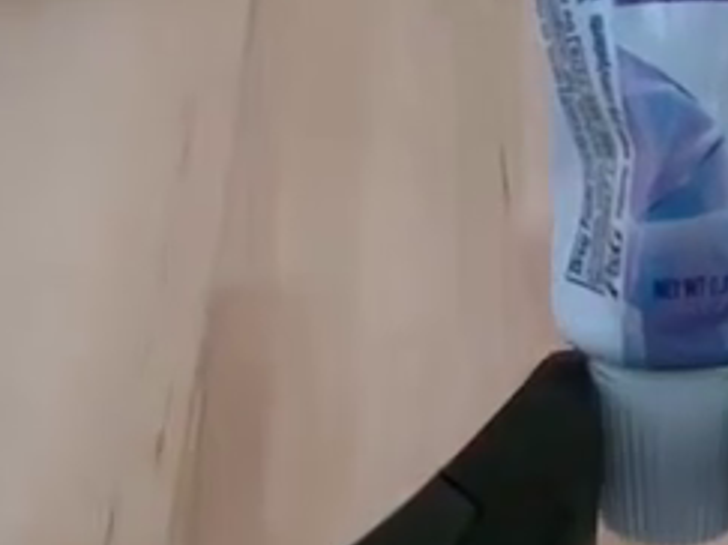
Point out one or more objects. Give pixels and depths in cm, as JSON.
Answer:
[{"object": "white Crest toothpaste tube", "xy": [663, 25], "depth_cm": 8.1}]

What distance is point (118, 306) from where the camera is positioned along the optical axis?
0.310 metres

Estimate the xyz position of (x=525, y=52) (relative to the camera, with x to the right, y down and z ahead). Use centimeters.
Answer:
(5.4, -7.4, 31.9)

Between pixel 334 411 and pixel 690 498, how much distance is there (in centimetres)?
20.1

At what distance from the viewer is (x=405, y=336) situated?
295mm

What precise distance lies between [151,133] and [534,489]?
273mm

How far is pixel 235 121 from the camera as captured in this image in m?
0.325

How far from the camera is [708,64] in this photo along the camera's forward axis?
0.081m

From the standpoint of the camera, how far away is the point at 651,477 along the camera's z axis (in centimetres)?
9.5

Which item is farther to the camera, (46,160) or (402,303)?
(46,160)

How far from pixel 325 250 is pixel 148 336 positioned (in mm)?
57

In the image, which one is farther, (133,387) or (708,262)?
(133,387)

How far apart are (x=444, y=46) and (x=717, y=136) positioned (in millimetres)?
250

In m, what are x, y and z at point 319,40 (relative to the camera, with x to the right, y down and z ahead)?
(-0.014, -0.077, 0.331)

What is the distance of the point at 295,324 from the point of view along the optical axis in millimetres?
301

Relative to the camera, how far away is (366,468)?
28.5cm

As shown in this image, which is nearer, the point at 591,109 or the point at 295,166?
the point at 591,109

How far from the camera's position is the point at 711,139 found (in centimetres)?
8.2
